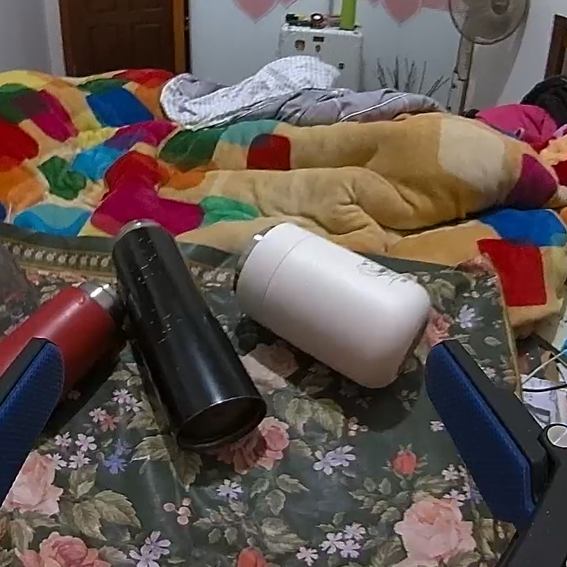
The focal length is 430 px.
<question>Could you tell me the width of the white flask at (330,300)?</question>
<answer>around 78 mm</answer>
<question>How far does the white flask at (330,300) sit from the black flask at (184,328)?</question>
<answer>around 97 mm</answer>
